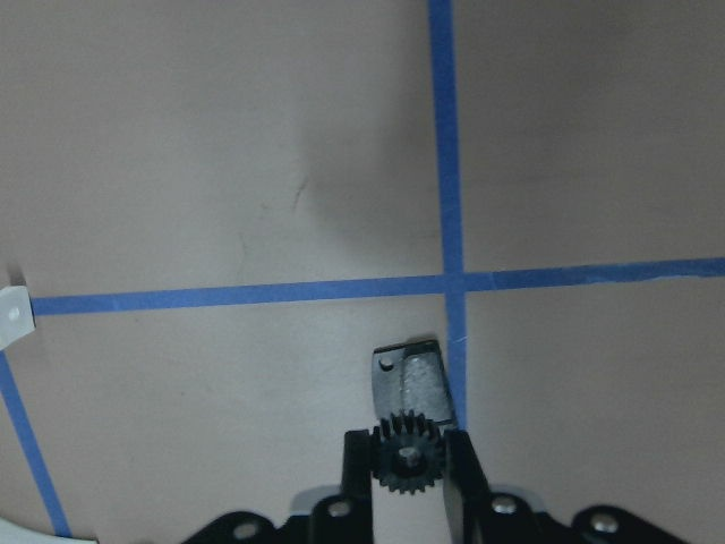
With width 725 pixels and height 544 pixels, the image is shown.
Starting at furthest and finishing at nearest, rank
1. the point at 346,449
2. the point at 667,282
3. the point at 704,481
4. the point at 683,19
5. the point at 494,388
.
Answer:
the point at 704,481 > the point at 494,388 > the point at 667,282 > the point at 683,19 > the point at 346,449

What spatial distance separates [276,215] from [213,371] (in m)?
0.103

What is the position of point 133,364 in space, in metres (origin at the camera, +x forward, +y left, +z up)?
(0.307, 0.139, -0.053)

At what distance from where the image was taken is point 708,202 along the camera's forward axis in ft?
0.853

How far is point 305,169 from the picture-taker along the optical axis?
0.859ft

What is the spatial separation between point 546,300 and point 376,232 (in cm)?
9.8

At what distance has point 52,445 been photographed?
33.3 cm

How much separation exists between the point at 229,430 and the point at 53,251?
0.142 meters

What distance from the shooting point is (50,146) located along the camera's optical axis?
258 mm

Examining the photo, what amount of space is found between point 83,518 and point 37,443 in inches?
2.59

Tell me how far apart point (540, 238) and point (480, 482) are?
6.61 inches

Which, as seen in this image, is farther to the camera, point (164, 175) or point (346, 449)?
point (164, 175)

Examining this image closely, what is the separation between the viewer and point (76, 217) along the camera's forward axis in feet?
0.893

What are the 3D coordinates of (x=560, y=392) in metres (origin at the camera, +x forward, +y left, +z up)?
(0.304, -0.108, -0.069)

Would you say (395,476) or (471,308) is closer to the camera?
(395,476)

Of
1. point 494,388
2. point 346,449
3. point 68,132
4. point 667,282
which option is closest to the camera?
point 346,449

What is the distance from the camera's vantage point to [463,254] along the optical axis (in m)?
0.274

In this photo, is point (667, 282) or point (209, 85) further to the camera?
point (667, 282)

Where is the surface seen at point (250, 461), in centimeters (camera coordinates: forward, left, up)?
(33.3, 7.6, -11.9)

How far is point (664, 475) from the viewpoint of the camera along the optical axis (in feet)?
1.073

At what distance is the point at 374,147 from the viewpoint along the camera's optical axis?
0.841ft

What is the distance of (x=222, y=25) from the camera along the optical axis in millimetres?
237

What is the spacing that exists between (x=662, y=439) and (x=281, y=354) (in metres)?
0.232
